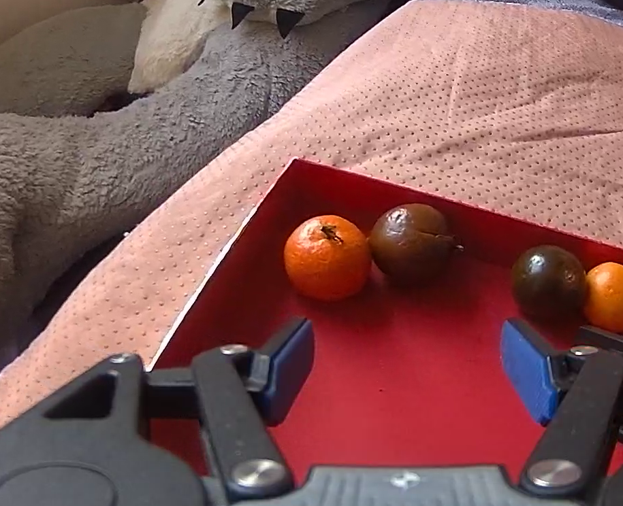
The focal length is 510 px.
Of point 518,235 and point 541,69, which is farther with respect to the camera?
point 541,69

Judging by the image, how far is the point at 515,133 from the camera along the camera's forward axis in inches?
12.32

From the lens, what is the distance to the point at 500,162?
30.0cm

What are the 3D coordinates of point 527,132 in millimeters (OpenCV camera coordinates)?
(145, -82, 314)

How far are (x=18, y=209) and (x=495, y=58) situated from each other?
0.543 meters

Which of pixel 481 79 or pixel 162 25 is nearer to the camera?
pixel 481 79

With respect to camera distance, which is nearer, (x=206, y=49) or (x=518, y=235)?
(x=518, y=235)

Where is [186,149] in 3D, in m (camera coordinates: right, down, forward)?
(-0.171, -0.135, 0.658)

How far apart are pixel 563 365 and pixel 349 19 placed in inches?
29.95

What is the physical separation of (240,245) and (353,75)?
0.689ft

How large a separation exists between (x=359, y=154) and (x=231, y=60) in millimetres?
478

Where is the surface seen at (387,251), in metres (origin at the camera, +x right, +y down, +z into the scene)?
(0.035, -0.001, 0.232)

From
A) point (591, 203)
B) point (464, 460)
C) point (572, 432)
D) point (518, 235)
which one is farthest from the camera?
point (591, 203)

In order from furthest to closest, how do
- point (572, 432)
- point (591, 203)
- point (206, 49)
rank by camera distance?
point (206, 49) → point (591, 203) → point (572, 432)

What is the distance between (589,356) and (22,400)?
0.239m

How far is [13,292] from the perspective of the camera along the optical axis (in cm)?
51.9

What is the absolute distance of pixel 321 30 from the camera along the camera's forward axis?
28.78 inches

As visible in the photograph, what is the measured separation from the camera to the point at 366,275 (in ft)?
0.778

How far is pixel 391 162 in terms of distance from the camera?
0.303 metres

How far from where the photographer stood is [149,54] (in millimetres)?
786

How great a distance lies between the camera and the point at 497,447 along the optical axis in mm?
194

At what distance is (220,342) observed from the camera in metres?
0.224

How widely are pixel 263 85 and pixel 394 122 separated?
0.419 m
